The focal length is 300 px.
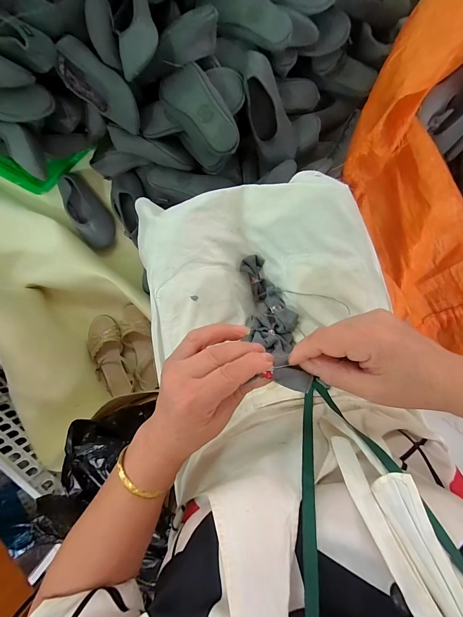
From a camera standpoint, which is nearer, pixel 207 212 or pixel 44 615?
pixel 44 615

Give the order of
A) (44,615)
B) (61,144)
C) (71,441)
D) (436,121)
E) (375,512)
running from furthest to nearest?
1. (61,144)
2. (436,121)
3. (71,441)
4. (44,615)
5. (375,512)

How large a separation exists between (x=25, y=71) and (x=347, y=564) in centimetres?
89.7

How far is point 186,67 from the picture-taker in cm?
61.2

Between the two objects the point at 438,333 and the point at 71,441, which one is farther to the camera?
the point at 438,333

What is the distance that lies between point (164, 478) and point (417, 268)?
75.6cm

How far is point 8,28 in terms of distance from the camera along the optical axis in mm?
585

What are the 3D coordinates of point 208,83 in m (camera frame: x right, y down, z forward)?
(-0.047, -0.454, 0.612)

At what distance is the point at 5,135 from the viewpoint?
64.6 cm

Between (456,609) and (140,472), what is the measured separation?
0.761 feet

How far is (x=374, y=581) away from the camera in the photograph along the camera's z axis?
18.2 cm

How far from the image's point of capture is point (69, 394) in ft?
2.58

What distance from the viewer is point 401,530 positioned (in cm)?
19.2

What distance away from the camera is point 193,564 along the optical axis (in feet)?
0.66

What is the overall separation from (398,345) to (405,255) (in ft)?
2.04

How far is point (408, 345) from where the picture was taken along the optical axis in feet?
0.74

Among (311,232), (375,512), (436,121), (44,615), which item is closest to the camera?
(375,512)

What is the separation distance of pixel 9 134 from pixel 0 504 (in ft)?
2.60

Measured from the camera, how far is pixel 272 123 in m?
0.69

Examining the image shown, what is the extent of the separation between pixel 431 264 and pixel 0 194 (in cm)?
117.4

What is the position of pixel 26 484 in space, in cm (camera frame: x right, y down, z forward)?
(-42.7, 36.6, 63.1)

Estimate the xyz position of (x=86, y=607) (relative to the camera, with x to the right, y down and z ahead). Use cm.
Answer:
(-11.9, 24.5, 24.8)

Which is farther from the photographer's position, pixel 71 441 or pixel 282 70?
pixel 282 70
